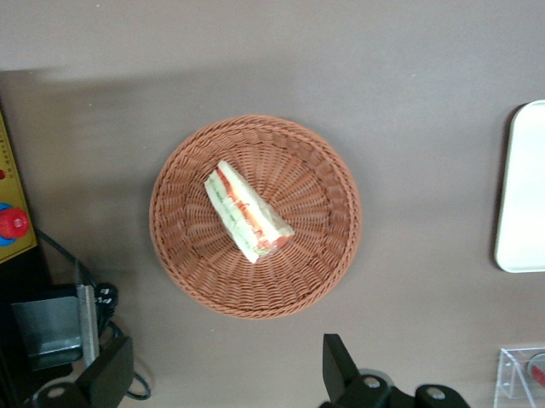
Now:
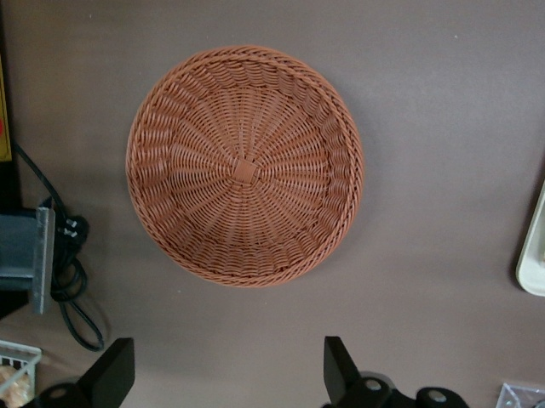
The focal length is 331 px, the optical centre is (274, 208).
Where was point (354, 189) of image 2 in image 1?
[354, 218]
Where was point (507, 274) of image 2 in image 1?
[488, 260]
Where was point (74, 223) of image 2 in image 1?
[106, 291]
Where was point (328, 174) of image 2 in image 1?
[328, 207]
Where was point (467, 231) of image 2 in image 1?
[451, 231]
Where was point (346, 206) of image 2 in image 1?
[350, 233]
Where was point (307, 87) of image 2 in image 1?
[300, 142]
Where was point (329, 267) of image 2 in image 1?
[341, 283]
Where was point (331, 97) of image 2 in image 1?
[322, 147]
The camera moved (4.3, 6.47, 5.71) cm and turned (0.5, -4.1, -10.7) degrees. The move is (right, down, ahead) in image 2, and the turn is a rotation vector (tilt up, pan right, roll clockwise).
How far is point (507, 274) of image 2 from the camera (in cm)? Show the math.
In image 1: (488, 260)
Lens distortion: small
Corrected for the turn = (488, 260) rotated by (-0.5, 4.1, 10.7) degrees = (509, 309)
Parallax in y = 309 - 274 = 35 px
Pixels from centre = 309 - 208 = 101 px
Depth = (focal length * move down - pixels from centre * move ahead) / parallax = (331 * 6.47 - 101 * 5.71) / 35 = (2141.57 - 576.71) / 35 = 1564.86 / 35 = 44.7 cm
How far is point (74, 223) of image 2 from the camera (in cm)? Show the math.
In image 1: (106, 291)
Lens distortion: small
Corrected for the turn = (106, 291) rotated by (-0.5, 4.1, 10.7) degrees = (122, 262)
Parallax in x = 122 - 74 = 48 px
Pixels from centre = 122 - 274 = -152 px
Depth = (focal length * move right - pixels from centre * move ahead) / parallax = (331 * 4.3 - (-152) * 5.71) / 48 = (1423.3 - (-867.92)) / 48 = 2291.22 / 48 = 47.7 cm
